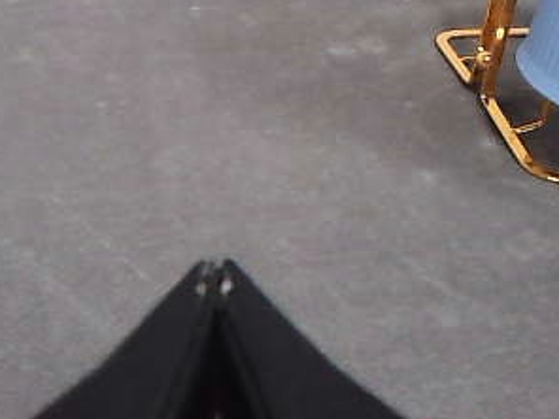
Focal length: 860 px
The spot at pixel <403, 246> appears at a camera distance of 32.4cm.
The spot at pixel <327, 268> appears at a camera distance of 31.1cm.
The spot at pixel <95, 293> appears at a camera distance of 29.3cm.
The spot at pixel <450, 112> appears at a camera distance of 39.6cm.
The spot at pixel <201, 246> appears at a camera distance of 31.4cm.
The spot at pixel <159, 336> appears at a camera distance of 10.4cm.
